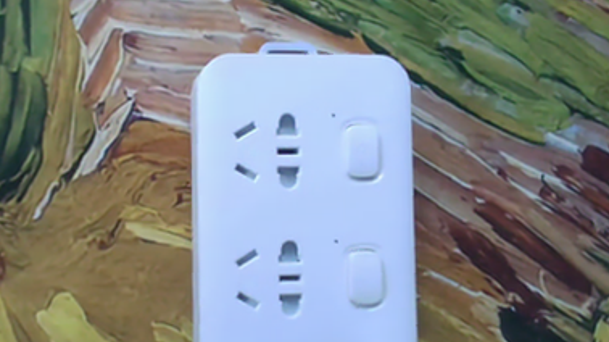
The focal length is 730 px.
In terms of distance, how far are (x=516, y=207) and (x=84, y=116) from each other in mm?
165

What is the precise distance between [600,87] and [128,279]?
0.194m

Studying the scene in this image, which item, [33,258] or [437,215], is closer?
[33,258]

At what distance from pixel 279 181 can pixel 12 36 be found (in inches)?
4.18

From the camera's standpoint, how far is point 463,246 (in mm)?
281

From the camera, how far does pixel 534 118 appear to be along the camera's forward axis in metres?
0.289

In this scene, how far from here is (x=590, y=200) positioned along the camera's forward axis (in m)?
0.293

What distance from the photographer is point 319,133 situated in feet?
0.786

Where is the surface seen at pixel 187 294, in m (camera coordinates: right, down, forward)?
(-0.042, 0.044, 0.256)

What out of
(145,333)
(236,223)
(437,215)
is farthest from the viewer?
(437,215)

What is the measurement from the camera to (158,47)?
0.257 metres

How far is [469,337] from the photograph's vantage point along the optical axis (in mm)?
280

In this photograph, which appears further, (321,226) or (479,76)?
(479,76)

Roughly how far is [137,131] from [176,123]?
14 mm

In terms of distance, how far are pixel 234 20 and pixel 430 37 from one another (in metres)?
0.075

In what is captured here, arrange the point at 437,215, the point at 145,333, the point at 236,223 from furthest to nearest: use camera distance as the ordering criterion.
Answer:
the point at 437,215 > the point at 145,333 > the point at 236,223

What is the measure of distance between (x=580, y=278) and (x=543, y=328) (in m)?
0.024

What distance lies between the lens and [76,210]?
248 millimetres

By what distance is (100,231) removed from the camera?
25.0 cm

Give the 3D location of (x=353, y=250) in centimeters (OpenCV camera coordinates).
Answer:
(1.6, 2.6, 24.1)

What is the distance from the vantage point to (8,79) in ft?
0.803

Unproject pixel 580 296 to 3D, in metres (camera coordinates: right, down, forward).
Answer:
(0.105, 0.048, 0.291)

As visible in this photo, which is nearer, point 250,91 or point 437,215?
point 250,91
